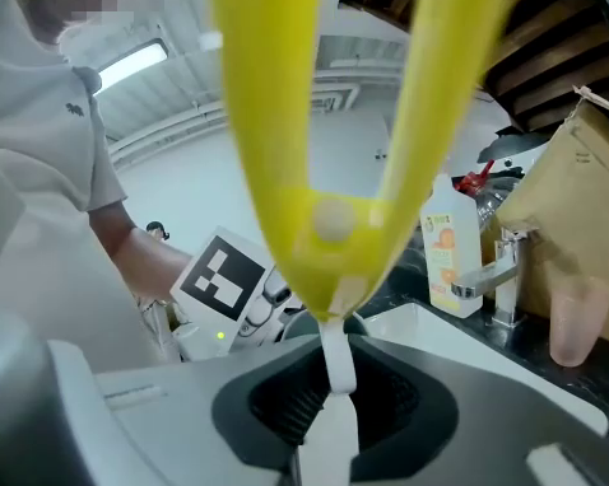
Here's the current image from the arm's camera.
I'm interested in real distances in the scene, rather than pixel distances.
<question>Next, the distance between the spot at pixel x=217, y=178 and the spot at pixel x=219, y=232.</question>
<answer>approximately 249 cm</answer>
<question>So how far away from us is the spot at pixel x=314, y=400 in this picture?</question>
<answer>approximately 8 cm</answer>
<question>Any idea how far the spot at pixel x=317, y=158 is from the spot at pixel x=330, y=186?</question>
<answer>approximately 40 cm</answer>
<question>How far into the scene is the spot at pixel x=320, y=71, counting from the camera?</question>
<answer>approximately 161 cm</answer>
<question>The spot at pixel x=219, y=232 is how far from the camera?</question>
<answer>approximately 16 cm</answer>
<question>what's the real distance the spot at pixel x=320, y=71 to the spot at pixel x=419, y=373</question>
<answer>approximately 240 cm</answer>
